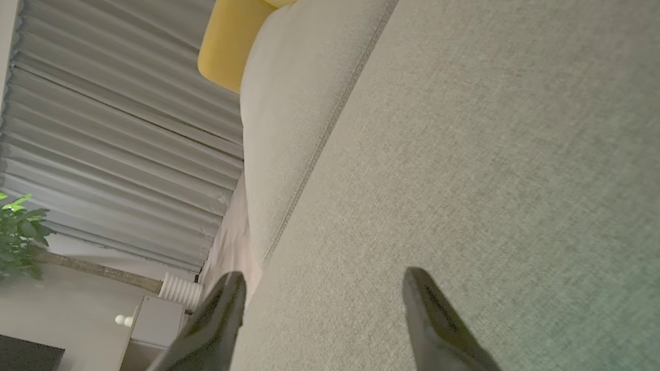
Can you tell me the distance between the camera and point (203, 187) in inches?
151.62

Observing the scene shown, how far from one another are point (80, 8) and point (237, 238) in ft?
7.322

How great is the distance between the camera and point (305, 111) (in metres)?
0.658

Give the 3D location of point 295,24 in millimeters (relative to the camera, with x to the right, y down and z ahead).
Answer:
(-94, -422, 1117)

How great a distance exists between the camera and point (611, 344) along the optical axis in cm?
11.0

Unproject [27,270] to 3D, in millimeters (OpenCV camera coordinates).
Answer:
(-2526, 695, 3069)

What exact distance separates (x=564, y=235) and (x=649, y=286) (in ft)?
0.101

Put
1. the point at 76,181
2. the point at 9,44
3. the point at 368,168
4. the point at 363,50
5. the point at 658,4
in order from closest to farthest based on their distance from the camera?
the point at 658,4
the point at 368,168
the point at 363,50
the point at 9,44
the point at 76,181

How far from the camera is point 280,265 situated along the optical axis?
0.395m

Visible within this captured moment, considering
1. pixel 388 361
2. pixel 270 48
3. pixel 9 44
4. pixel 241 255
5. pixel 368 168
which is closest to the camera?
pixel 388 361

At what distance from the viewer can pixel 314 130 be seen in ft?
2.050

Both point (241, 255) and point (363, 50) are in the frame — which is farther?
point (241, 255)

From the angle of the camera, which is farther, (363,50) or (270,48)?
(270,48)

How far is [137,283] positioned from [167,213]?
0.827 m

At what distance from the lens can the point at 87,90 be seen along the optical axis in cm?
340.4

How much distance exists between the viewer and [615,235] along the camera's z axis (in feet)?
0.401

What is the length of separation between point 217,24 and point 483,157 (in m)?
2.788

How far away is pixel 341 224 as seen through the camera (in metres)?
0.283

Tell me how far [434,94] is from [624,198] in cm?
13.5

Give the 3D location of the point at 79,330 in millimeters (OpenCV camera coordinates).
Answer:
(-1946, 1109, 2798)

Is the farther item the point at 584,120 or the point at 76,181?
the point at 76,181

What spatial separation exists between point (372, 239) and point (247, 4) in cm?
270.7

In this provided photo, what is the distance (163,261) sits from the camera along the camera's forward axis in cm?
400.0
